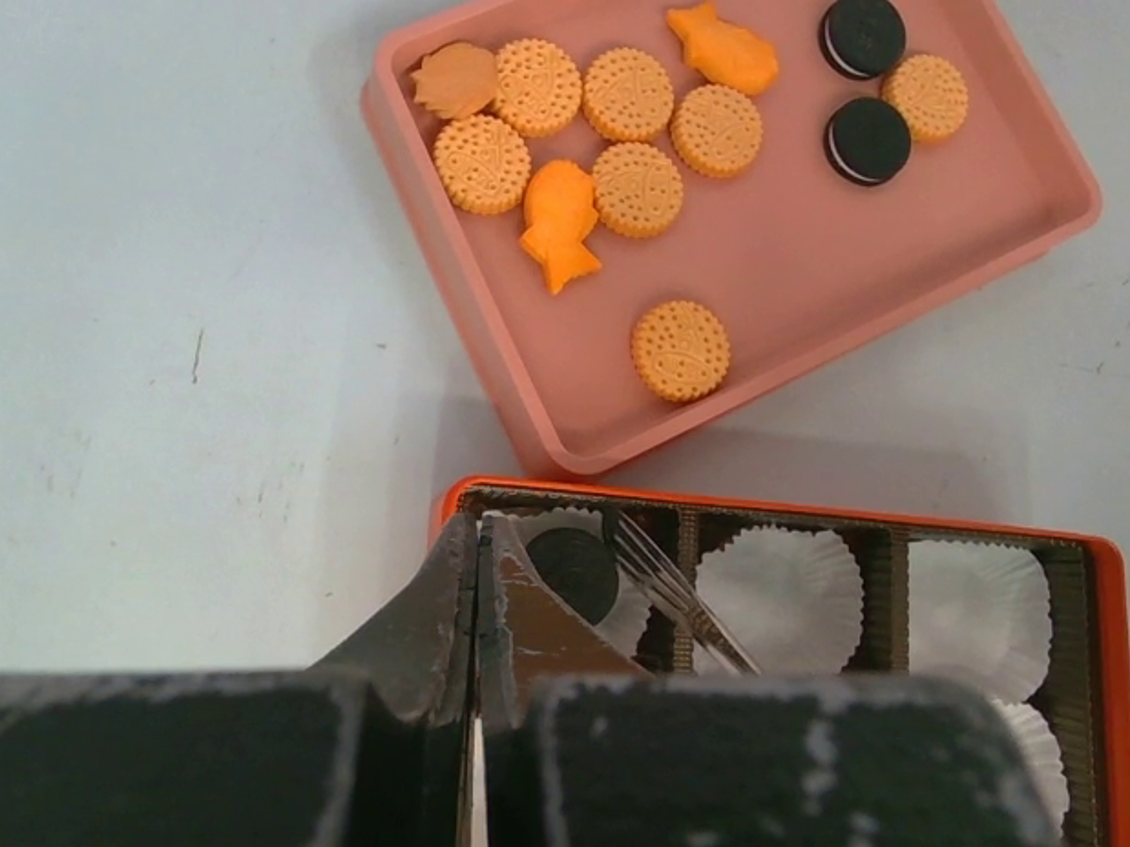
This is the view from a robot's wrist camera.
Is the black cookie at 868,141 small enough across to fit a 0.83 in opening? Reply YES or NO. NO.
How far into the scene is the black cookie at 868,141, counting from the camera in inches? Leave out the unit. 16.3
